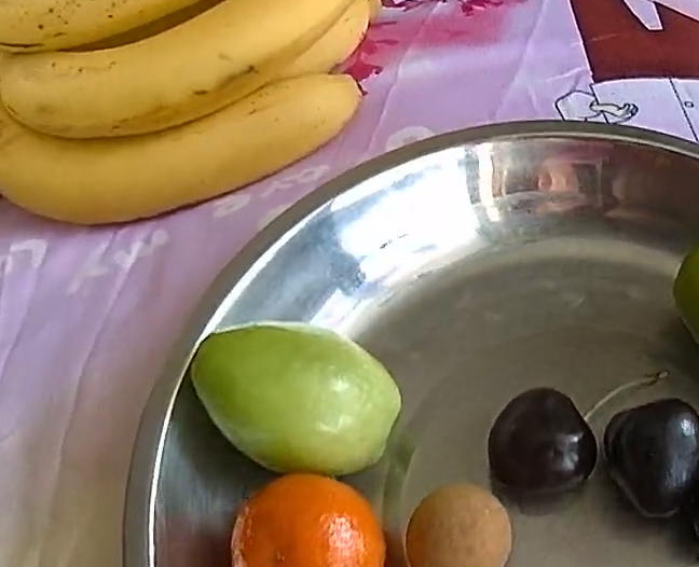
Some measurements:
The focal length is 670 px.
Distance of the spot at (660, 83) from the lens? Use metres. 0.273
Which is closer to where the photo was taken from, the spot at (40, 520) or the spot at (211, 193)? spot at (40, 520)
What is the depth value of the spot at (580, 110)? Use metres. 0.264
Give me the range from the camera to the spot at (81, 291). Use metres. 0.250
